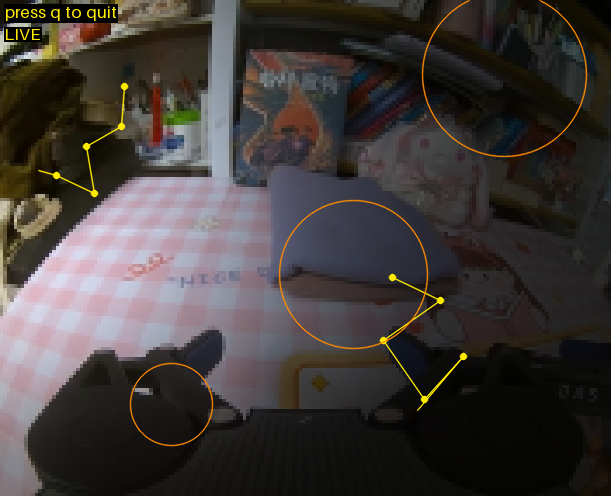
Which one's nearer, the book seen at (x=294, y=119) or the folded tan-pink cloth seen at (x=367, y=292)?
folded tan-pink cloth
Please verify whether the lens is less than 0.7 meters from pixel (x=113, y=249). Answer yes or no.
yes
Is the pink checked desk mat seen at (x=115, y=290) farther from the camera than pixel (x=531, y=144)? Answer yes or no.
no
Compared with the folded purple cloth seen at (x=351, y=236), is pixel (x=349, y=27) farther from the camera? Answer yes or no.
yes
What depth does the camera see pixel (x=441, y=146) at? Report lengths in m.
0.373
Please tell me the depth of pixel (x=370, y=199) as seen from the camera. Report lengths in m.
0.341
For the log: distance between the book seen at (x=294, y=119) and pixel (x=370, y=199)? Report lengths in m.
0.177
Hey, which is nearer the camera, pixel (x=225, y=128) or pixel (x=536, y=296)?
pixel (x=536, y=296)
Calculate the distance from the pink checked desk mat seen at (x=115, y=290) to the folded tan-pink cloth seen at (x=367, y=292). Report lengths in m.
0.252
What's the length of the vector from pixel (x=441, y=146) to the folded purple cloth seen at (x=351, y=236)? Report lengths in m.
0.243
